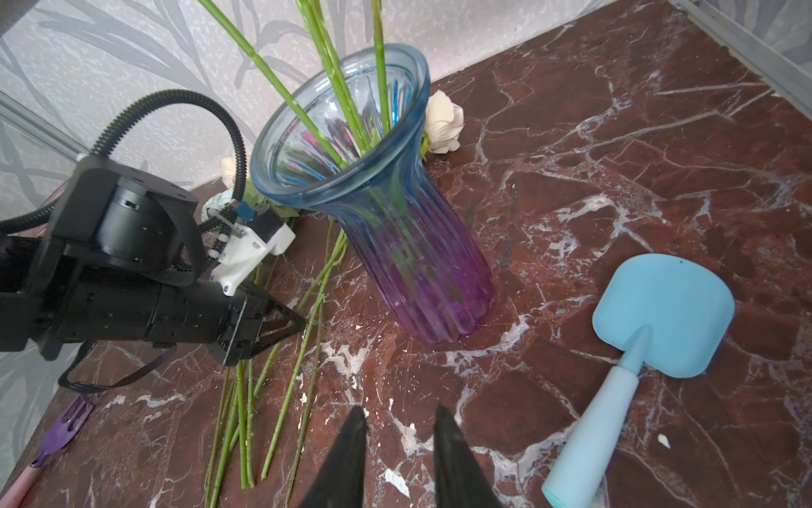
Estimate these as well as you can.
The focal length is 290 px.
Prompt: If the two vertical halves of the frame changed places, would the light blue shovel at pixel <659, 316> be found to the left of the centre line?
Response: yes

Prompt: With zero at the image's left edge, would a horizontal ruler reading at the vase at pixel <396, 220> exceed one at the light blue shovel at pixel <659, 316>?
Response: no

